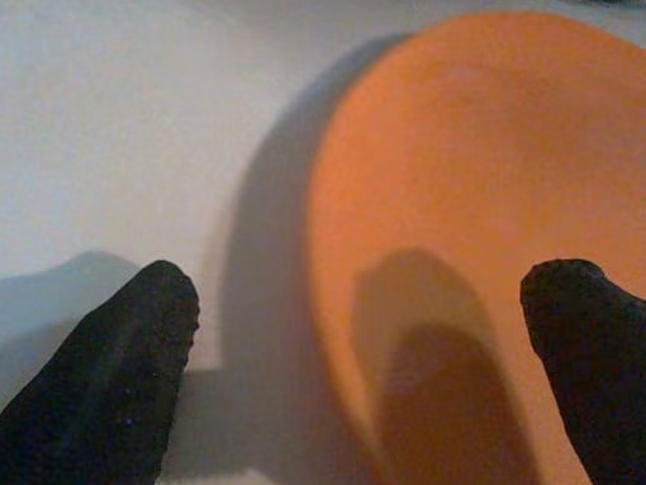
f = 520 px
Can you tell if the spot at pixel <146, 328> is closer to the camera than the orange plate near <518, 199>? Yes.
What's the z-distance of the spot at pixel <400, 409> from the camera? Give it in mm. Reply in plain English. From the viewpoint of this photo, the spot at pixel <400, 409> is 96 mm away.
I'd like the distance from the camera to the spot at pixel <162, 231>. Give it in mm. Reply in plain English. Looking through the camera, the spot at pixel <162, 231> is about 137 mm away.
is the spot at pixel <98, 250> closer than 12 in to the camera Yes.
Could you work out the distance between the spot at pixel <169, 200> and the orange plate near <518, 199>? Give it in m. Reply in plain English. A string stretched from the spot at pixel <169, 200> to the orange plate near <518, 199> would measure 0.100 m.
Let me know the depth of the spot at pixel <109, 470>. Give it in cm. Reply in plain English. In camera coordinates, the spot at pixel <109, 470> has a depth of 6.4 cm.
